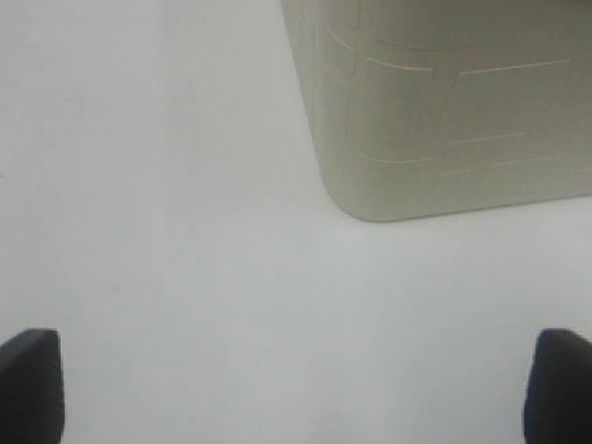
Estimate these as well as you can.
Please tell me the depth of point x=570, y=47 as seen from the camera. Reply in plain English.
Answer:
From the lens, point x=570, y=47 is about 27.3 centimetres away.
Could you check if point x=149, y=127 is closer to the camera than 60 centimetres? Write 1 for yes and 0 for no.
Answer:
1
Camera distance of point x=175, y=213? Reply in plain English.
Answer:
Point x=175, y=213 is at a depth of 39.1 centimetres.
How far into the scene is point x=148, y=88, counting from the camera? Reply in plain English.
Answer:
From the lens, point x=148, y=88 is about 44.0 centimetres away.
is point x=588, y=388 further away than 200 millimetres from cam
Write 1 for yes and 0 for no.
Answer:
0
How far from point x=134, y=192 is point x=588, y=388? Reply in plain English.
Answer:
From point x=588, y=388 to point x=134, y=192 it is 32.8 centimetres.
